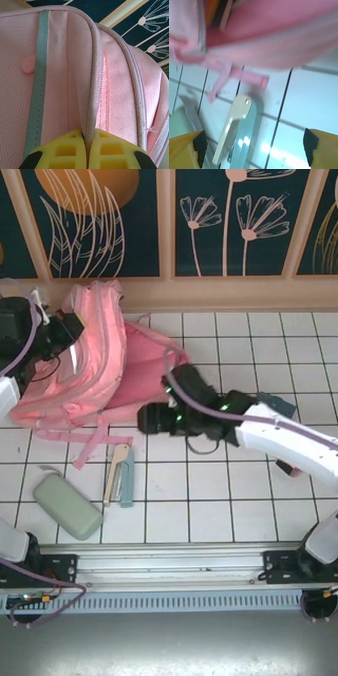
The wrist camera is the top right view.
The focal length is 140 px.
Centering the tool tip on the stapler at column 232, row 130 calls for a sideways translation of 3.8 centimetres to the left.
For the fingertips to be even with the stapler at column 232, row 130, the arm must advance 12.7 centimetres.
